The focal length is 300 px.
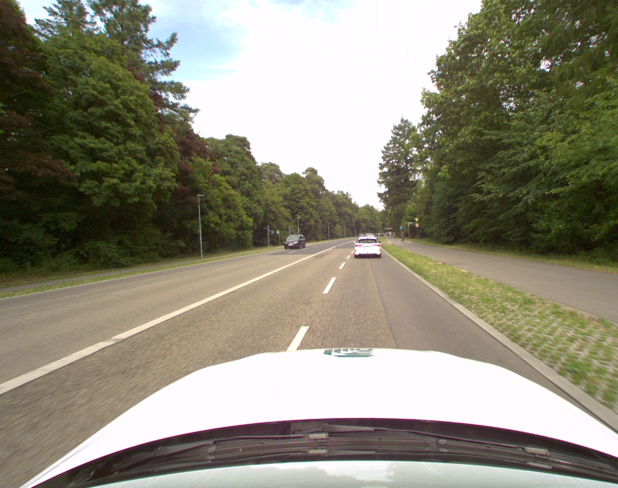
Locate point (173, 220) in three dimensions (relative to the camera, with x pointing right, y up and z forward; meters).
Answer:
(-11.47, 2.05, 27.81)

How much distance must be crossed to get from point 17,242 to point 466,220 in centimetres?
2953

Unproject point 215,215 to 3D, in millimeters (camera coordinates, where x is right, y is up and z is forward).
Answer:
(-8532, 2686, 29872)

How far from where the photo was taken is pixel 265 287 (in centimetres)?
923

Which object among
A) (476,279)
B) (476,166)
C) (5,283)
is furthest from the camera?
(476,166)

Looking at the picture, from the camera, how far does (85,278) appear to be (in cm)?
1541

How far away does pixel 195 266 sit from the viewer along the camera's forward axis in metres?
18.2

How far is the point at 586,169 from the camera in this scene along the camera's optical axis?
32.0 ft

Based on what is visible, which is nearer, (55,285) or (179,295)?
(179,295)

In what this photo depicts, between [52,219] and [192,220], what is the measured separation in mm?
14866

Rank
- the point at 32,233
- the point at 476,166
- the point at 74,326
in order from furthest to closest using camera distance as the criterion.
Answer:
the point at 476,166, the point at 32,233, the point at 74,326

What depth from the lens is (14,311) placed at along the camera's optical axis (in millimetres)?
7525

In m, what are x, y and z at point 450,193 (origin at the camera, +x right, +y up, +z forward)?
(14.76, 5.20, 29.73)

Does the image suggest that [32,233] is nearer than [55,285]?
No

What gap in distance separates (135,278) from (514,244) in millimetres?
20585

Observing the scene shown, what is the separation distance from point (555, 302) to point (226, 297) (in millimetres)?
7289

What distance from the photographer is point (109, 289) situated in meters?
10.4

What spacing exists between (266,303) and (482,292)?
5168mm

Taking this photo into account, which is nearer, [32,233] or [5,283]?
[5,283]

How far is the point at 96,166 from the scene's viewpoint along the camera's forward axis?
56.1 ft

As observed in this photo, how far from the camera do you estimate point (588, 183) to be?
1109 centimetres

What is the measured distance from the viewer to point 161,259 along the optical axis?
2591cm

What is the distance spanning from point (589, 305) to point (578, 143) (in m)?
8.14
